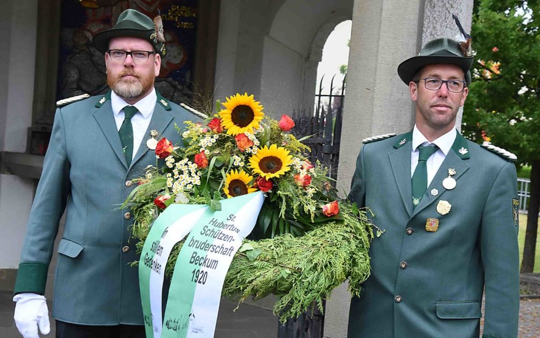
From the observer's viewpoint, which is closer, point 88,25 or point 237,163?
point 237,163

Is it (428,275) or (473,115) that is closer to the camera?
(428,275)

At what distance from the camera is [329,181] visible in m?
3.05

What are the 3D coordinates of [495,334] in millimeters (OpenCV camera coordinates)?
(824, 602, 2666)

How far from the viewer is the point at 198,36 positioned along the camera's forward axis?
7.31 meters

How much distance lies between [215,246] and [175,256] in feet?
0.67

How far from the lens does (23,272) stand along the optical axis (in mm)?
2979

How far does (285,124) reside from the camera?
2750 millimetres

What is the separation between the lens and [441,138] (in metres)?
2.84

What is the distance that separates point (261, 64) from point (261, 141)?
4.69 meters

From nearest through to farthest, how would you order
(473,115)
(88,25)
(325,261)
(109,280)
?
1. (325,261)
2. (109,280)
3. (88,25)
4. (473,115)

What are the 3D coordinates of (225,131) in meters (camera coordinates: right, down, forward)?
(-0.17, -0.14, 2.80)

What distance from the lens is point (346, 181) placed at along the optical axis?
4215 mm

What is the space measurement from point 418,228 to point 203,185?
0.84 meters

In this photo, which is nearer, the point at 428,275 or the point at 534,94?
the point at 428,275

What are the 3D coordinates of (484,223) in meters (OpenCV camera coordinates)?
(0.80, 0.20, 2.71)

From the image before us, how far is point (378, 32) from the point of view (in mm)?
4047

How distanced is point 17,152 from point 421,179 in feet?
16.5

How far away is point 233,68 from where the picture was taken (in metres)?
7.41

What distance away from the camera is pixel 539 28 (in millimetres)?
8797

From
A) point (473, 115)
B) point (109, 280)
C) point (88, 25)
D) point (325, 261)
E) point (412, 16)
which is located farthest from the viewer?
point (473, 115)

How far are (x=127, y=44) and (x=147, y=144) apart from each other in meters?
0.43

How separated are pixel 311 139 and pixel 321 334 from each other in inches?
51.9
